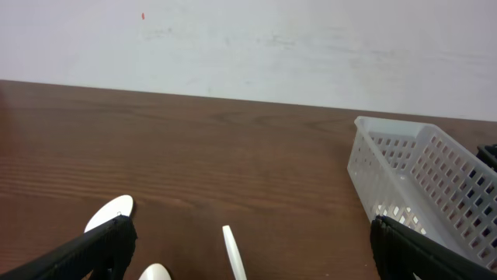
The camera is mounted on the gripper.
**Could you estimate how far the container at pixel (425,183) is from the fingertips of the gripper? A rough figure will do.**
37 cm.

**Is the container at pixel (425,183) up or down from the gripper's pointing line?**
Down.

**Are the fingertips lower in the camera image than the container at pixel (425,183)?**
Yes.

